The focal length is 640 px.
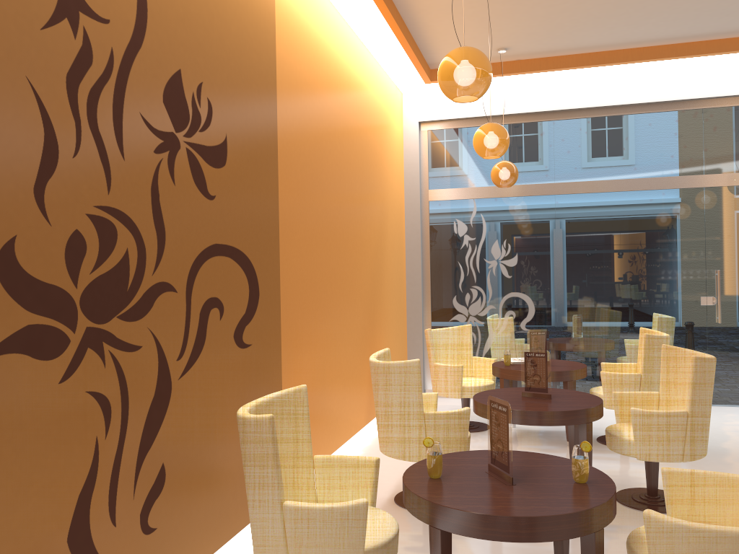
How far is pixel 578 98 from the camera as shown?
758cm

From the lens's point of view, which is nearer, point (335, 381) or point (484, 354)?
point (335, 381)

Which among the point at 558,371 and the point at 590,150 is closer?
the point at 558,371

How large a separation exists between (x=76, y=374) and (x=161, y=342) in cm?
56

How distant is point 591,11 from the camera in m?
6.02

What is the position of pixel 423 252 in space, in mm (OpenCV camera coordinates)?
(686, -317, 8160)

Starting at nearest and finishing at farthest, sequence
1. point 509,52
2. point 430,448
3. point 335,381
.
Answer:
point 430,448 → point 335,381 → point 509,52

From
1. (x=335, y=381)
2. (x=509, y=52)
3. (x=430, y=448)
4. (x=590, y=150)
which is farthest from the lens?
(x=590, y=150)

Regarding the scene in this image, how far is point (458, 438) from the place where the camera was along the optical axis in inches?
162

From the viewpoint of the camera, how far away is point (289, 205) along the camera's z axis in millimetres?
4438

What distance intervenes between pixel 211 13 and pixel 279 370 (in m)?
2.20

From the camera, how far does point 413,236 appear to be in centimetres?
811

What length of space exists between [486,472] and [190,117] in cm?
221

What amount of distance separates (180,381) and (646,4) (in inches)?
212

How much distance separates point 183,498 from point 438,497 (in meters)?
1.33

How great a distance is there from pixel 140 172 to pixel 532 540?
2.17 metres

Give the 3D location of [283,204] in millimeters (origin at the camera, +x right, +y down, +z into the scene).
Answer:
(-585, -492, 4339)

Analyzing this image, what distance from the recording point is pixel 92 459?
2474mm

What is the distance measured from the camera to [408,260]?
8.13 metres

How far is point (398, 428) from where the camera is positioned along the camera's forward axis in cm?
412

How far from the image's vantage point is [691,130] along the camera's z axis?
7342 millimetres

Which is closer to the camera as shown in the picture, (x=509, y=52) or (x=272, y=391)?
(x=272, y=391)

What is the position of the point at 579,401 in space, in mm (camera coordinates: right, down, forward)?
(1406, 835, 4293)
